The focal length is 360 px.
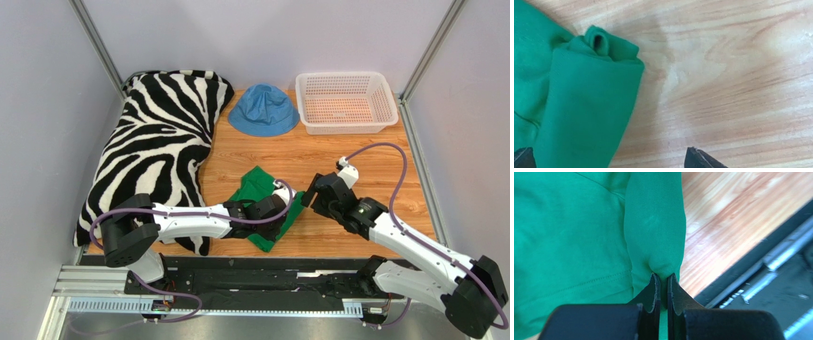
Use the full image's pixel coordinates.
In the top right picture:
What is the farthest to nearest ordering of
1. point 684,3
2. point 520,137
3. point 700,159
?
point 520,137, point 684,3, point 700,159

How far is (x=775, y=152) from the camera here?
22.1cm

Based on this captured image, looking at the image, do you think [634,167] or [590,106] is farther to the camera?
[634,167]

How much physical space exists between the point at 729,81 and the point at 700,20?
0.041m

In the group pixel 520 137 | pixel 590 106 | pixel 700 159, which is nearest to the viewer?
pixel 700 159

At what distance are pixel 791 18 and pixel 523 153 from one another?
0.528ft

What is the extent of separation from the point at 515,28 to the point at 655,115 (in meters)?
0.116

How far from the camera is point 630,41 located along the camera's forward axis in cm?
23.7

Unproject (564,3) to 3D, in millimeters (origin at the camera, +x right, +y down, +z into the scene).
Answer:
(-70, -56, 247)

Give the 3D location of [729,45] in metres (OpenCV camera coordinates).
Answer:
(0.038, -0.022, 0.222)

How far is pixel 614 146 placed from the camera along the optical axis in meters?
0.217

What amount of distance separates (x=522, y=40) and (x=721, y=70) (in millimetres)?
136

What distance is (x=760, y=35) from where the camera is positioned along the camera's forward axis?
21.8 centimetres

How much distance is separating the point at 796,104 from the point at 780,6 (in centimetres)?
5.6

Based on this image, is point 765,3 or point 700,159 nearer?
point 700,159

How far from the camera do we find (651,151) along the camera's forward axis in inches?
9.50

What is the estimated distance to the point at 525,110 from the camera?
247 mm

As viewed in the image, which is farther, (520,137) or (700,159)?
(520,137)

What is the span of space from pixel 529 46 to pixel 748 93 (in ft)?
0.486

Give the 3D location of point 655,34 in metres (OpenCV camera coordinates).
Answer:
(-0.006, -0.031, 0.233)

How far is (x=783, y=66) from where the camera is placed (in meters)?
0.216

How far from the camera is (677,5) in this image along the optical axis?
228mm

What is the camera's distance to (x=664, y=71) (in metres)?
0.234
